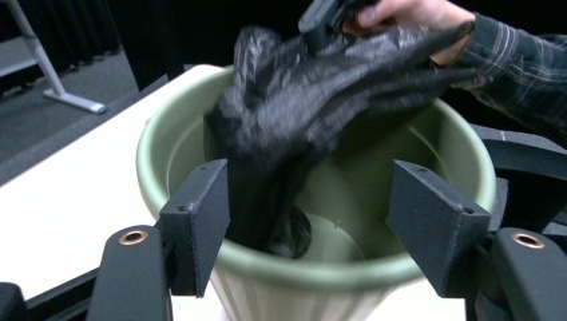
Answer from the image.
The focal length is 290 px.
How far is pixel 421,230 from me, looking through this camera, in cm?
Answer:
Close to 8.3 centimetres.
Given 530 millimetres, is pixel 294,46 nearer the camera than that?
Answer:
yes
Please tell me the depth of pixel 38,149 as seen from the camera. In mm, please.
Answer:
Estimated at 1492 millimetres.
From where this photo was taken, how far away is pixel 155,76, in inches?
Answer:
I'd say 65.0 inches.
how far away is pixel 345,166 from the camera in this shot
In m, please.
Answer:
It's about 0.291 metres away.
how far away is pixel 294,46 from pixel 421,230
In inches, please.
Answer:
About 7.4 inches.
